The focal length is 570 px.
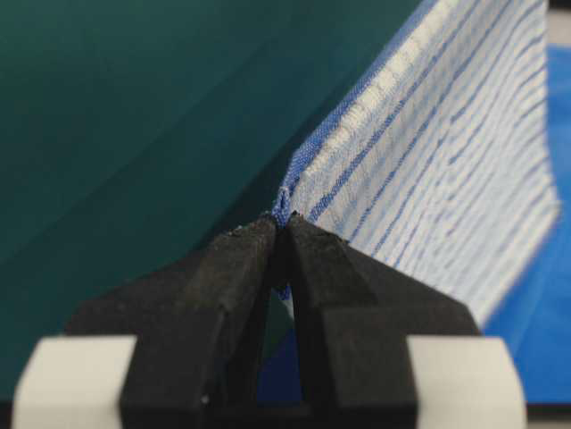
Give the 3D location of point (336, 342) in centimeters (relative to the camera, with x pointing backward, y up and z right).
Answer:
(-8.1, -1.9, 0.9)

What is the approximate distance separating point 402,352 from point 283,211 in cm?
8.9

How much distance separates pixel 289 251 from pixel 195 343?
0.07 meters

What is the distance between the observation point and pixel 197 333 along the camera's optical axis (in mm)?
82

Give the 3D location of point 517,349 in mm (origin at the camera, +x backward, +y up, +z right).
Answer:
(-403, -98, 172)

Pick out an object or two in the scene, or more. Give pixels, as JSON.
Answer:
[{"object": "towel", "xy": [437, 134]}]

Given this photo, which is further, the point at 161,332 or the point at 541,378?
the point at 541,378

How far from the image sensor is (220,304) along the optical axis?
92 mm

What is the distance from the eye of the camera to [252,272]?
4.58 inches

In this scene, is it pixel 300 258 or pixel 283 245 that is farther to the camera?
pixel 283 245

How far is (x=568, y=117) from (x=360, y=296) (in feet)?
1.84

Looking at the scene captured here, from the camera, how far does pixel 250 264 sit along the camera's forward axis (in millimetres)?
115

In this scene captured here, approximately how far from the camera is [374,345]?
0.262ft

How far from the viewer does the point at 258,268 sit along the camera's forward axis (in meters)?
0.12

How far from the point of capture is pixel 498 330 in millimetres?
416

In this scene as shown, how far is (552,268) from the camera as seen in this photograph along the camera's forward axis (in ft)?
1.47

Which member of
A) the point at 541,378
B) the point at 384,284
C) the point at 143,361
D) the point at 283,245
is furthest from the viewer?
the point at 541,378

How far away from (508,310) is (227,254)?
0.36 meters
